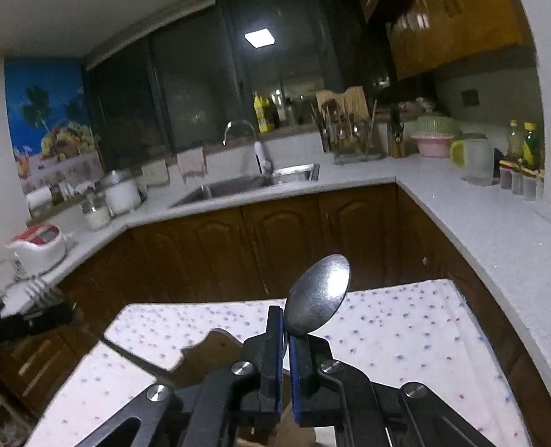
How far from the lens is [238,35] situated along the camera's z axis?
1601 mm

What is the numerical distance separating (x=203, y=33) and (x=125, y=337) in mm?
2012

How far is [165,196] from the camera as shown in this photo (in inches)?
71.71

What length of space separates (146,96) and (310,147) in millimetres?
1377

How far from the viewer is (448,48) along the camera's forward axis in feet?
2.339

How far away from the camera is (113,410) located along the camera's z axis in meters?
0.321

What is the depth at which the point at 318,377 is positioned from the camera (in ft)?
0.248

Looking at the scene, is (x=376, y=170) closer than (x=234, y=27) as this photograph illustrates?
Yes

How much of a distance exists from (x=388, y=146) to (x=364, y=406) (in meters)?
1.625

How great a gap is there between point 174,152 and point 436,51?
1853mm

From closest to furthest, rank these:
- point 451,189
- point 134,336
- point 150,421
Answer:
point 150,421 < point 134,336 < point 451,189

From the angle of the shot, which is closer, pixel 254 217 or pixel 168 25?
pixel 254 217

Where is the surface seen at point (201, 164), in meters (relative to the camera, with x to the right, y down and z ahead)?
(-0.501, -0.403, 1.770)

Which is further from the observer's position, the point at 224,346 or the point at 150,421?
the point at 224,346

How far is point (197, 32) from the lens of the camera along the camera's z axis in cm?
161.5

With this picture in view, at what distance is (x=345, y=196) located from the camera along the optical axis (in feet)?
3.803

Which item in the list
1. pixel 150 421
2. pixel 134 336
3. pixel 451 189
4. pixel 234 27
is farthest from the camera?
pixel 234 27

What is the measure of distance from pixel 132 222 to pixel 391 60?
1918 millimetres

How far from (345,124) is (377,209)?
524 millimetres

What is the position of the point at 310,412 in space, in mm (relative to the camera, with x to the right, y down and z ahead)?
(10, 52, 62)

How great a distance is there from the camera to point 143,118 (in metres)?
1.913

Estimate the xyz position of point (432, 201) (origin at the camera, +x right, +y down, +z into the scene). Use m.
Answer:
(0.471, -0.074, 0.723)

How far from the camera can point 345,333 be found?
41.6 centimetres
